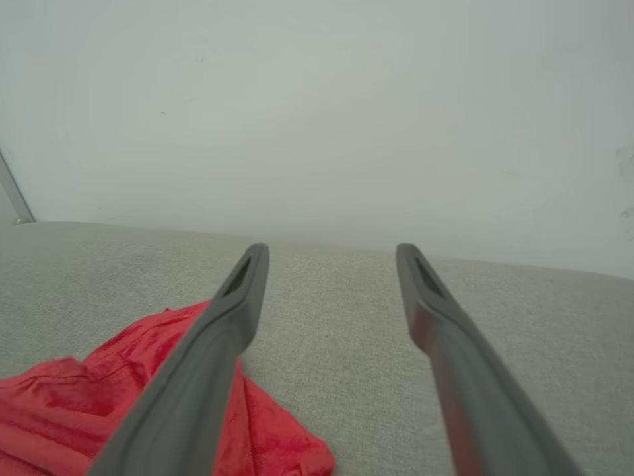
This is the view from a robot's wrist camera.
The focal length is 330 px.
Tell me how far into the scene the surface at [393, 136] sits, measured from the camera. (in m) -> Approximately 0.543 m
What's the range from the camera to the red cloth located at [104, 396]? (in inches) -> Approximately 9.6 in
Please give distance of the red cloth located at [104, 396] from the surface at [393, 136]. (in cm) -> Approximately 51.0 cm
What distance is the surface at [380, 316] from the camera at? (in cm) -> Approximately 32.3 cm
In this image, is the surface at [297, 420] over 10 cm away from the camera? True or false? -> True
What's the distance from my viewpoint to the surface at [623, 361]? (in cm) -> Approximately 26.5 cm
